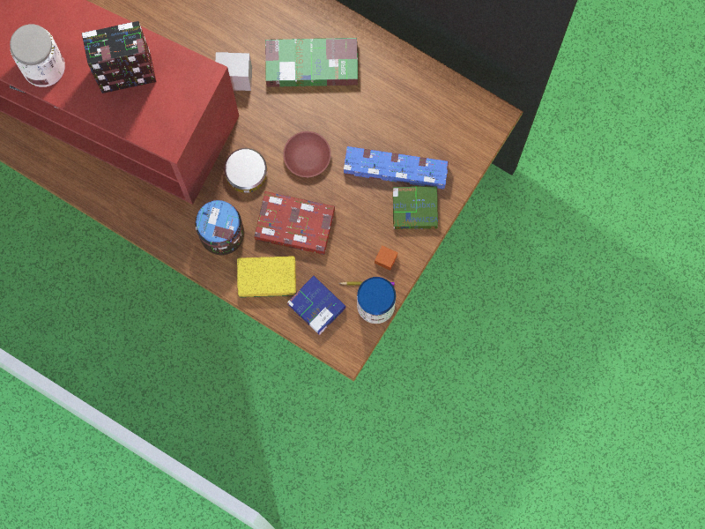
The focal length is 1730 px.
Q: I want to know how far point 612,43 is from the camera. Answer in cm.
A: 423cm
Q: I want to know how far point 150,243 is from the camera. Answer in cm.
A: 341cm
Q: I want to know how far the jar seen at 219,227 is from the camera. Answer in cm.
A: 330cm
